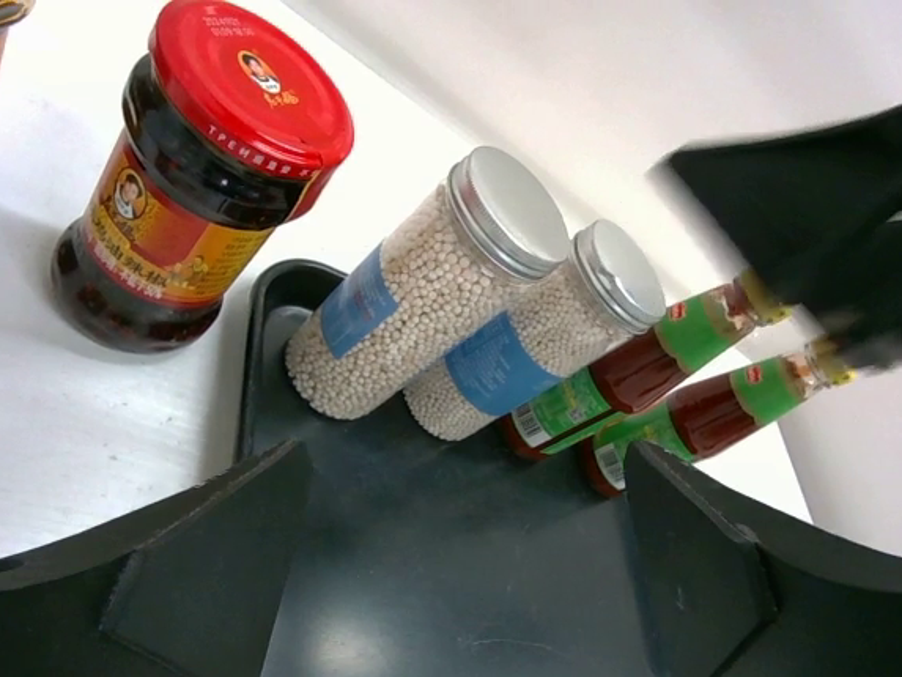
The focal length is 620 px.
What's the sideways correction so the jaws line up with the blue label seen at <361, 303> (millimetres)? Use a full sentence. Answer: Lining my fingers up with the blue label seen at <361, 303> takes a sideways move of 50 mm to the left.
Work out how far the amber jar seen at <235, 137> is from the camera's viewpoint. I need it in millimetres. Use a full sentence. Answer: The camera is separated from the amber jar seen at <235, 137> by 177 mm.
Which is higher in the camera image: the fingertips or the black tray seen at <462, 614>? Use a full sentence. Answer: In the camera image, the fingertips appear higher than the black tray seen at <462, 614>.
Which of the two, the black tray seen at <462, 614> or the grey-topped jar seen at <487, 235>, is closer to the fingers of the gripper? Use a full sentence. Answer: Of the black tray and the grey-topped jar seen at <487, 235>, the manipulator's fingertips sit nearer to the grey-topped jar.
